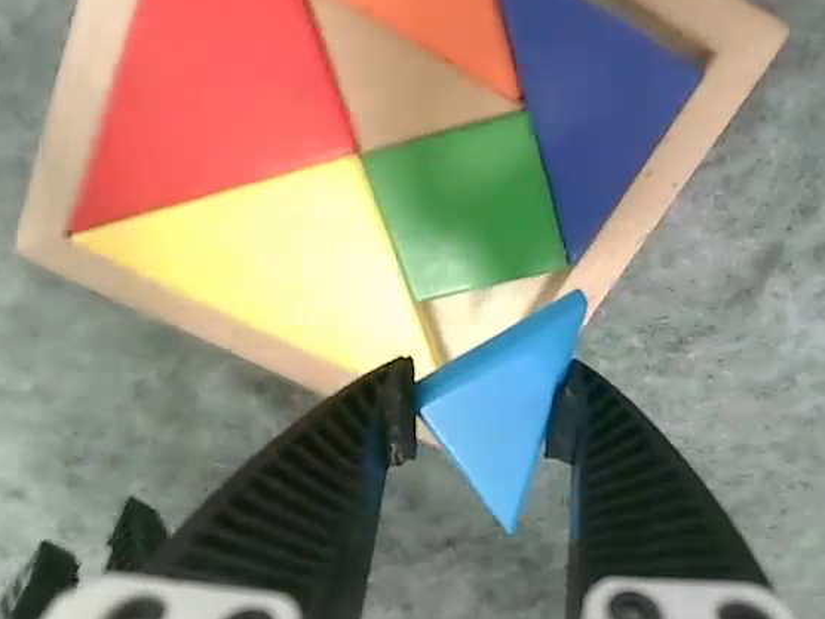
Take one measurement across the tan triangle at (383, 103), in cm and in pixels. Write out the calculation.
Real size: about 2.4 cm
Endpoints: (359, 146), (416, 47)
Size in the image = sqrt((416 - 359)^2 + (146 - 47)^2) = 114 px
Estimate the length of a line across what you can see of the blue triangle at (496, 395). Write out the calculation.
Real size: about 2.1 cm
Endpoints: (433, 374), (547, 412)
Size in the image = sqrt((547 - 433)^2 + (412 - 374)^2) = 120 px
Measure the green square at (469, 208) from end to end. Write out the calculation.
Real size: about 3.6 cm
Endpoints: (389, 230), (548, 187)
Size in the image = sqrt((548 - 389)^2 + (230 - 187)^2) = 165 px
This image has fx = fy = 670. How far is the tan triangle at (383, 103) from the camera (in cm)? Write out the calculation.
Depth = focal length * real size / size in the image = 670 * 2.4 / 114 = 14.1 cm
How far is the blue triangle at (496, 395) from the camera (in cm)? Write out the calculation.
Depth = focal length * real size / size in the image = 670 * 2.1 / 120 = 11.7 cm
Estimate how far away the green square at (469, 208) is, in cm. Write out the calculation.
Depth = focal length * real size / size in the image = 670 * 3.6 / 165 = 14.6 cm
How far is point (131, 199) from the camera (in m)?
0.15
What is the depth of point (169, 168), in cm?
14.4
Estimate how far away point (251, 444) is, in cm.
19.2
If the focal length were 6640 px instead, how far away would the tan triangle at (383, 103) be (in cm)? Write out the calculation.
Depth = focal length * real size / size in the image = 6640 * 2.4 / 114 = 139.8 cm
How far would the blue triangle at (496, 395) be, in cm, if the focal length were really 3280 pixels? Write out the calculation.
Depth = focal length * real size / size in the image = 3280 * 2.1 / 120 = 57.4 cm
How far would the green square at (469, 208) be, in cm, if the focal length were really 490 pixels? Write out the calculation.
Depth = focal length * real size / size in the image = 490 * 3.6 / 165 = 10.7 cm
